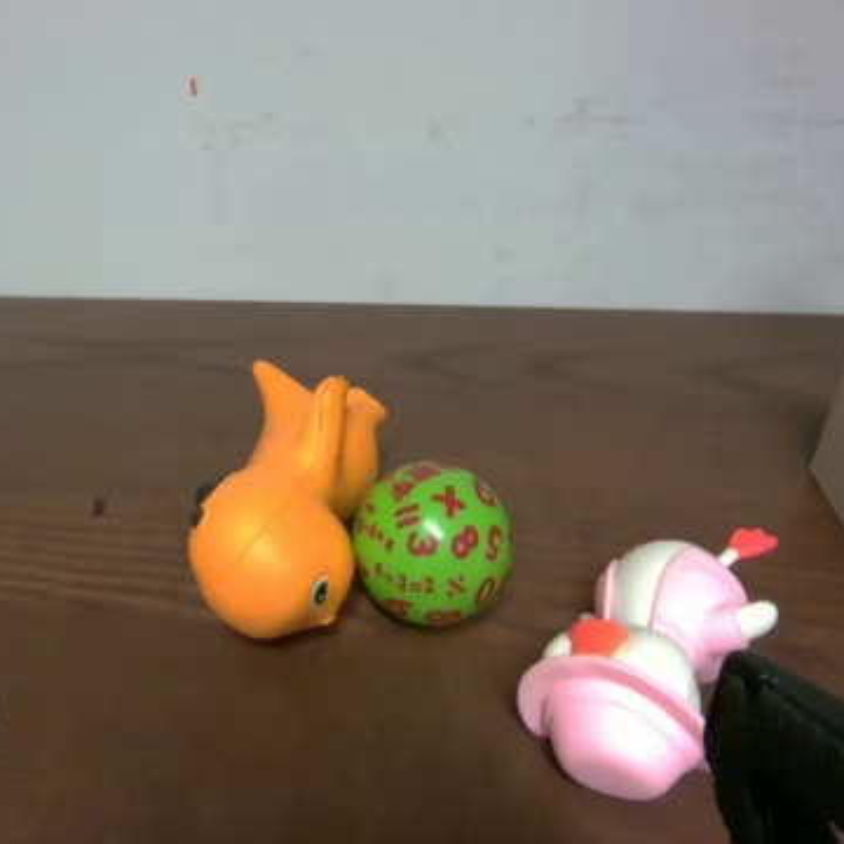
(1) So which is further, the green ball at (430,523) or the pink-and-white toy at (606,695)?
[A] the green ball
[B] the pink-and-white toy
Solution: [A]
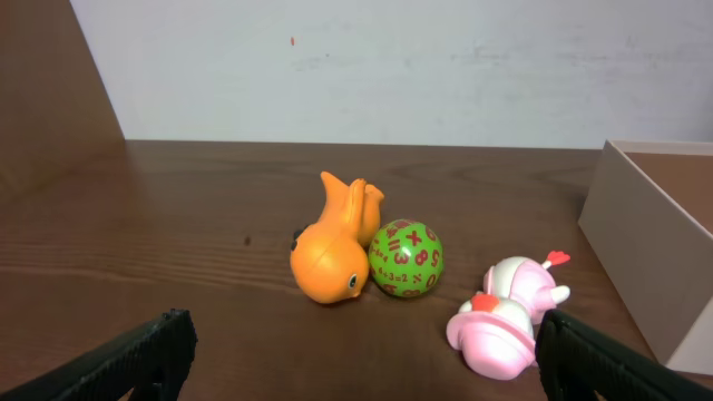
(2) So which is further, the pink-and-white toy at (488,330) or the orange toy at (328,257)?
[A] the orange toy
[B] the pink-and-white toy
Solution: [A]
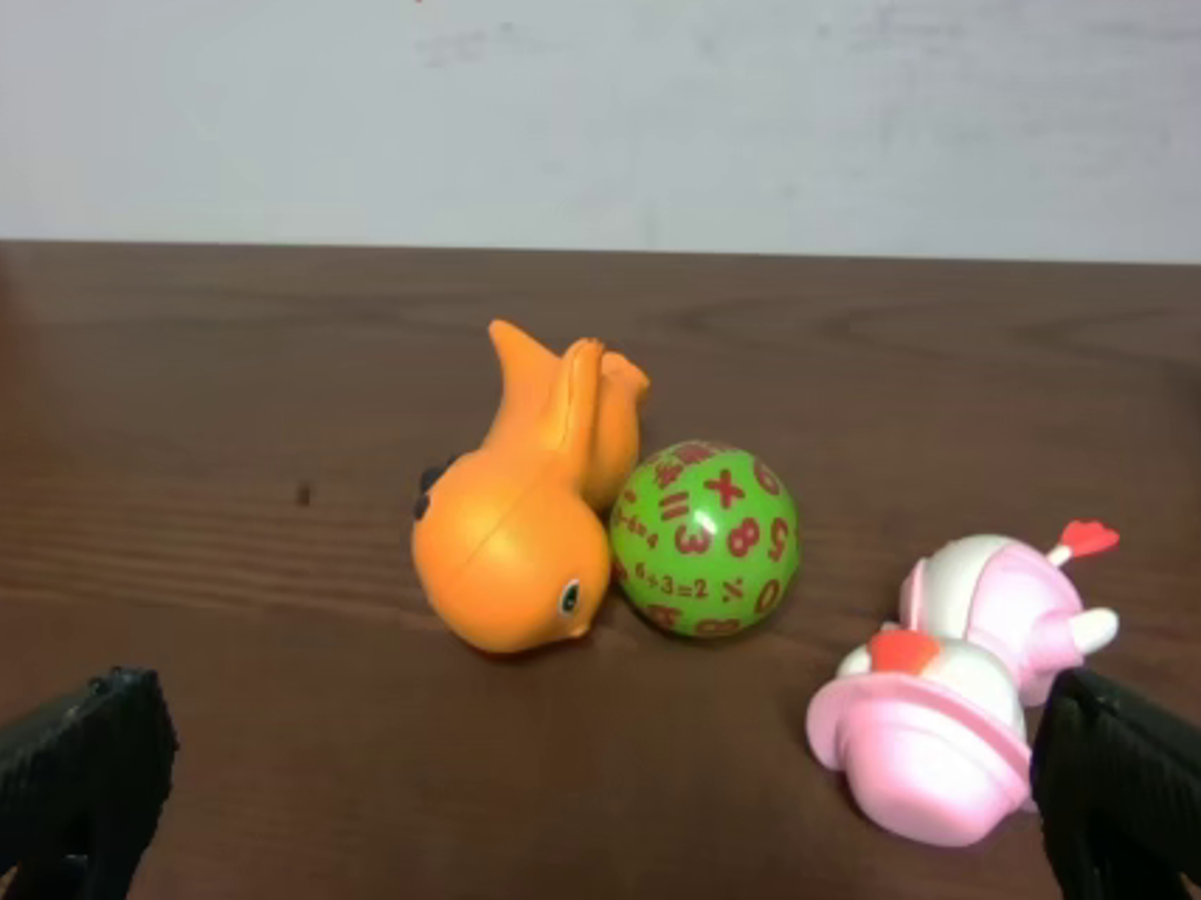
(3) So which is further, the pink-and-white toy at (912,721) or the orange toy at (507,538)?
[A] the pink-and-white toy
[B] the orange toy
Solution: [B]
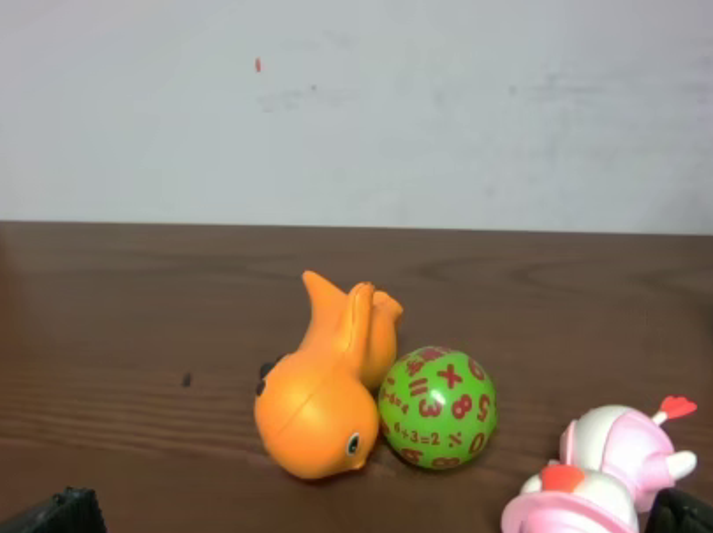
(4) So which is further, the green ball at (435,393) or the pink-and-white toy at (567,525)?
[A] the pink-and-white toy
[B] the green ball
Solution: [B]
